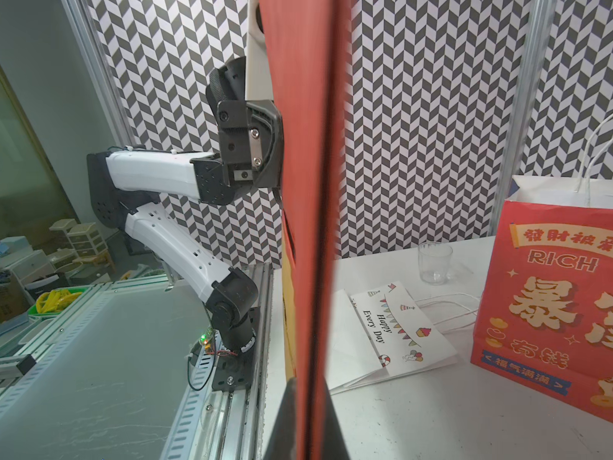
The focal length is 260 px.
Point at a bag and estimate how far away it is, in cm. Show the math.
Location: (556, 332)
Opposite edges: (554, 397), (564, 178)
Span in the image = √((564 − 554)² + (397 − 178)²) = 219 px
Physical span ≈ 28.2 cm
Depth = focal length × physical span ÷ span in the image = 260 × 28.2 ÷ 219 = 33.5 cm
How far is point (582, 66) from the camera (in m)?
0.54
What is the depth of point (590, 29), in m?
0.51
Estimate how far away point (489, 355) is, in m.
0.39
